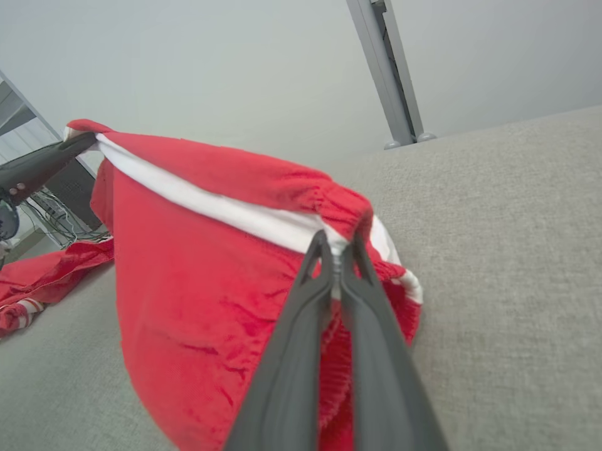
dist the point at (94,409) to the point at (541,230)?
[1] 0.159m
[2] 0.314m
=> [2] 0.314m
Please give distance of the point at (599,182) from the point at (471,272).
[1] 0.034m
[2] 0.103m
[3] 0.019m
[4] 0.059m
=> [2] 0.103m
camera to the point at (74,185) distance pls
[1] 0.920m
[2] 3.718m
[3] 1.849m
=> [3] 1.849m
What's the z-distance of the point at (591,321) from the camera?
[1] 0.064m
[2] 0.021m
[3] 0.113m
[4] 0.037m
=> [3] 0.113m
